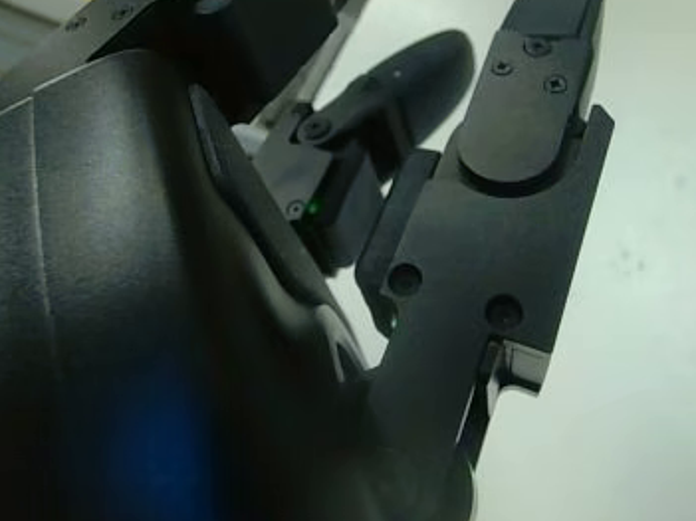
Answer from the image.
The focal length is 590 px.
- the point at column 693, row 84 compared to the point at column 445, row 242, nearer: point at column 445, row 242
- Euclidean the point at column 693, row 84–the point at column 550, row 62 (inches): 7.9
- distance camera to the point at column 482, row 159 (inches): 2.6
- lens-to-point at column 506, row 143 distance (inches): 2.6
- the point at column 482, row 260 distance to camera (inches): 2.4
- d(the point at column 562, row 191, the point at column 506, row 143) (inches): 0.3
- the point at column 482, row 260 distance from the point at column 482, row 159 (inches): 0.5
